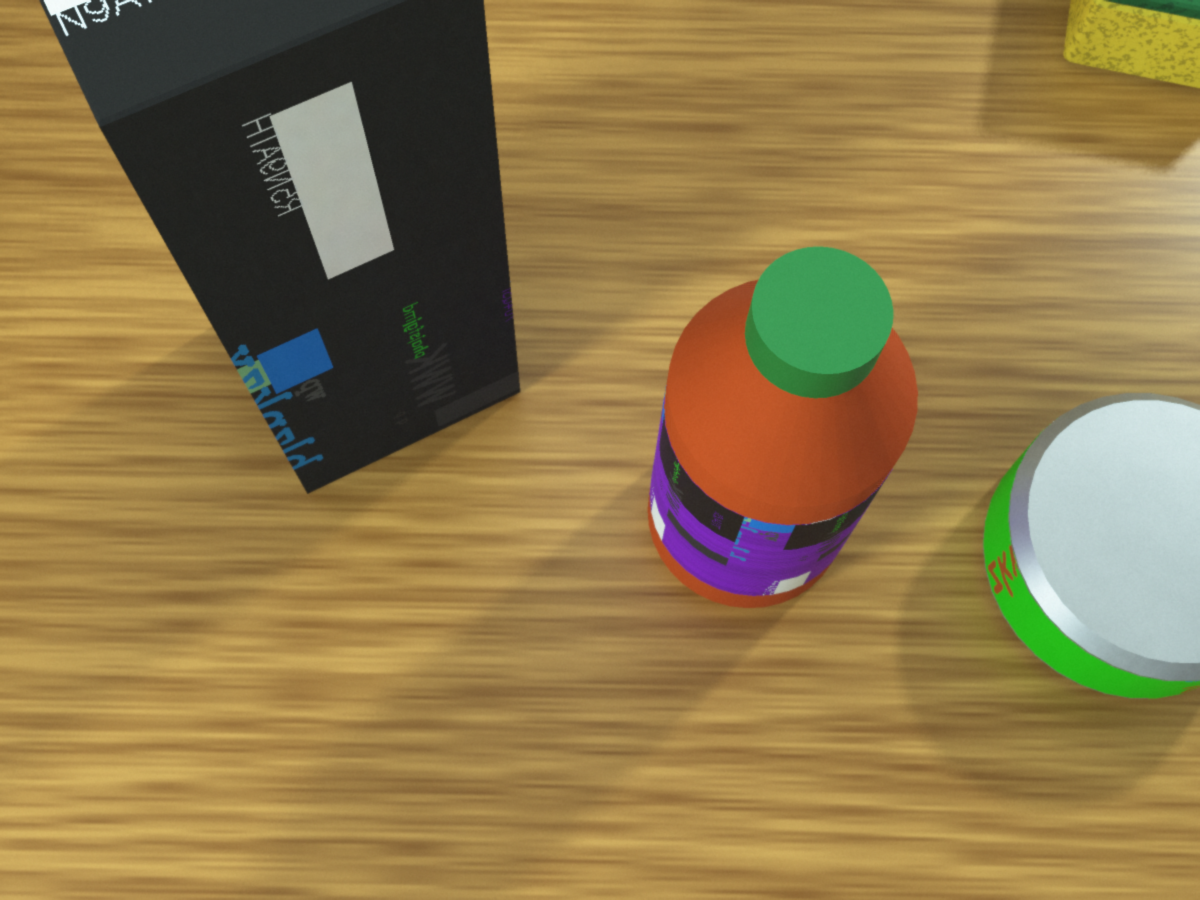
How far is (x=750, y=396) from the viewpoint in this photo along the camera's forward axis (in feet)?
1.002

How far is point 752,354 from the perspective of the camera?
0.297 meters

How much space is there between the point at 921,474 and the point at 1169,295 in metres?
0.107

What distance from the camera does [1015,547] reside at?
38.4 centimetres

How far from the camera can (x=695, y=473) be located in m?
0.329

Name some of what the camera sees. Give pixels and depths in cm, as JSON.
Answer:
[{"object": "bottle", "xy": [778, 428], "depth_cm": 30.6}]

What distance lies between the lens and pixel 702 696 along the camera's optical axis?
0.399 meters

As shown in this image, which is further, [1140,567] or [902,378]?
[1140,567]

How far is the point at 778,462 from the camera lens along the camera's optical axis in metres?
0.311

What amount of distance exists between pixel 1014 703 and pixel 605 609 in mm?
123

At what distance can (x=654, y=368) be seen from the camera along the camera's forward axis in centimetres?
43.6

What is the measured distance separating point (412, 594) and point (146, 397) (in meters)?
0.107

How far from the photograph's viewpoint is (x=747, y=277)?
0.448 meters

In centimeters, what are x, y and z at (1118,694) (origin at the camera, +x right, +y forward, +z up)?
(15.0, 39.5, -7.1)

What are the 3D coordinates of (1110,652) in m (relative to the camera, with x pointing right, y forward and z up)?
(0.139, 0.372, -0.055)

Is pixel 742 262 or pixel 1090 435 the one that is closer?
pixel 1090 435

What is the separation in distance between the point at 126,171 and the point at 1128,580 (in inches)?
10.98

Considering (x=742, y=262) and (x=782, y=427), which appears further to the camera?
(x=742, y=262)
